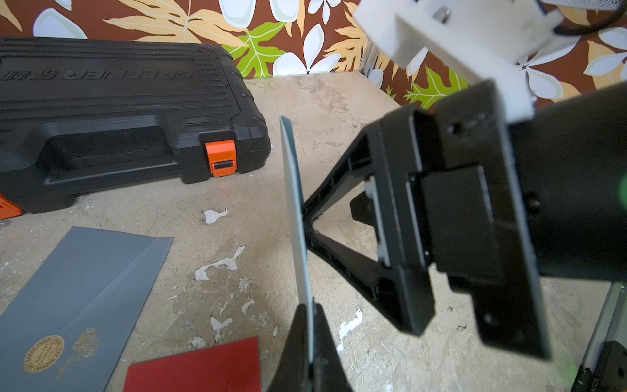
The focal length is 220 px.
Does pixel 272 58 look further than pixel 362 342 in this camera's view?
Yes

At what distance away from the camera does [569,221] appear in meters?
0.06

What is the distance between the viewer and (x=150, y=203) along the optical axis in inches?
11.33

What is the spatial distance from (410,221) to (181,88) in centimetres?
37.2

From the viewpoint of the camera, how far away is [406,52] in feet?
0.35

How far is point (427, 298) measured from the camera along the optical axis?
72 millimetres

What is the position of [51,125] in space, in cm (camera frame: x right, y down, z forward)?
(-27.7, -6.6, 23.3)

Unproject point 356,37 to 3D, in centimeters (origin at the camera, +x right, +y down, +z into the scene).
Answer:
(13.7, -44.2, 66.6)

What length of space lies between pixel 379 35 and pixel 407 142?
2.68 inches

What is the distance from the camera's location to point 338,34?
0.63 meters

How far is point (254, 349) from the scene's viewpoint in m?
0.22

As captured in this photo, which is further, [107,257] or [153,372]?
[107,257]

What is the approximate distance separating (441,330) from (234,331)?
242mm

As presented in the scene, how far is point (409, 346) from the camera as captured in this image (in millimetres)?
249

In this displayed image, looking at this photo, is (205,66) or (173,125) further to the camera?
(205,66)

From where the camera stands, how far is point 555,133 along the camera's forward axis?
64 millimetres

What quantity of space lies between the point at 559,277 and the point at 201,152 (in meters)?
0.31
